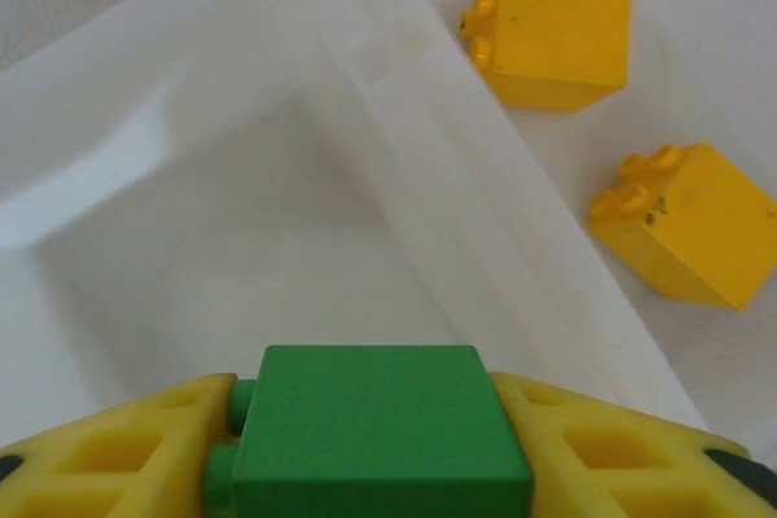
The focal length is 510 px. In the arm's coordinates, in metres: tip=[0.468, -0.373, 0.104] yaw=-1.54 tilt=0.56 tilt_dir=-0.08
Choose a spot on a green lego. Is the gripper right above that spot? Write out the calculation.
Green lego: at (376, 448)
Spot straight below the gripper: (359, 401)
Offset right in the picture: about -0.001 m
Offset up in the picture: about 0.002 m
Picture right, in the arm's axes = (cos(yaw), sin(yaw)) = (cos(-1.54), sin(-1.54)) = (0.031, -1.000)
Picture up, in the arm's axes = (-sin(yaw), cos(yaw)) = (1.000, 0.031)
Move = offset right * picture right + offset up * picture up = -0.001 * (0.031, -1.000) + 0.002 * (1.000, 0.031) = (0.002, 0.001) m
New position = tip + move = (0.468, -0.373) + (0.002, 0.001) = (0.470, -0.372) m
Length of the move = sqrt(0.002^2 + 0.001^2) = 0.002 m
Lined up (within 0.02 m)? 0.002 < 0.02, so yes
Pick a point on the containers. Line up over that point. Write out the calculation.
Containers: at (468, 156)
Spot straight below the gripper: (359, 401)
Offset right in the picture: about 0.019 m
Offset up in the picture: about 0.044 m
Picture right, in the arm's axes = (cos(yaw), sin(yaw)) = (cos(-1.54), sin(-1.54)) = (0.031, -1.000)
Picture up, in the arm's axes = (-sin(yaw), cos(yaw)) = (1.000, 0.031)
Move = offset right * picture right + offset up * picture up = 0.019 * (0.031, -1.000) + 0.044 * (1.000, 0.031) = (0.045, -0.018) m
New position = tip + move = (0.468, -0.373) + (0.045, -0.018) = (0.513, -0.391) m
Length of the move = sqrt(0.045^2 + (-0.018)^2) = 0.048 m
Already lined up (within 0.02 m)? 0.048 >= 0.02, so no
